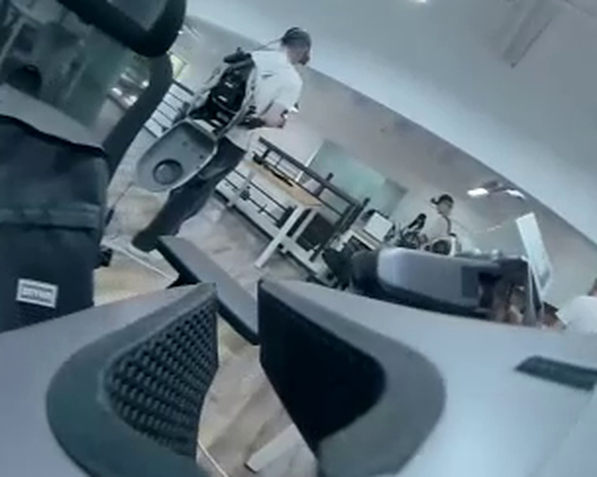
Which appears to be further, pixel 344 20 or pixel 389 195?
pixel 389 195

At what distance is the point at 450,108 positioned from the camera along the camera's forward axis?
340.2 cm

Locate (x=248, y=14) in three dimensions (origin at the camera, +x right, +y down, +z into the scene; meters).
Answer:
(-0.635, -3.300, 3.521)

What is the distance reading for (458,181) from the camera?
4435 mm

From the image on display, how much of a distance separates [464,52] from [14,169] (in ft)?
13.999

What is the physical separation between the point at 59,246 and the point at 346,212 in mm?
3619

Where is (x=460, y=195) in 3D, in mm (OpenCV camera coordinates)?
(2526, -545, 4525)

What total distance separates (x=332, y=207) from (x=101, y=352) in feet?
12.791

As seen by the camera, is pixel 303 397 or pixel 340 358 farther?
pixel 303 397

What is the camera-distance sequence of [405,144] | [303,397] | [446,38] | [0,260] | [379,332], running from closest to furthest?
[379,332] → [303,397] → [0,260] → [446,38] → [405,144]

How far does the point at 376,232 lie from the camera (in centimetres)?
380.4

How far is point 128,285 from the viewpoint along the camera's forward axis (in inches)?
58.53

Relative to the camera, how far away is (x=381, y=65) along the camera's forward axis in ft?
11.112

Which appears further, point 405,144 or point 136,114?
point 405,144

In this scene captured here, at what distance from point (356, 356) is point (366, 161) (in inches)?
191.35

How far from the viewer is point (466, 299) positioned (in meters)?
0.190

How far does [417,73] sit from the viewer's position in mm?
3325

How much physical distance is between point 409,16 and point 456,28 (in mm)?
607

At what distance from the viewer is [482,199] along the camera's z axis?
4.494 meters

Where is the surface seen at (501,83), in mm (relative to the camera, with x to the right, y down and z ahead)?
(2608, -1674, 3096)

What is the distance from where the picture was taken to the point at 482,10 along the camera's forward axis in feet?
8.266

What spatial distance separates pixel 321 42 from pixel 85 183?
13.402 feet

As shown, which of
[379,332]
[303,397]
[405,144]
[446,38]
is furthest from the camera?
[405,144]
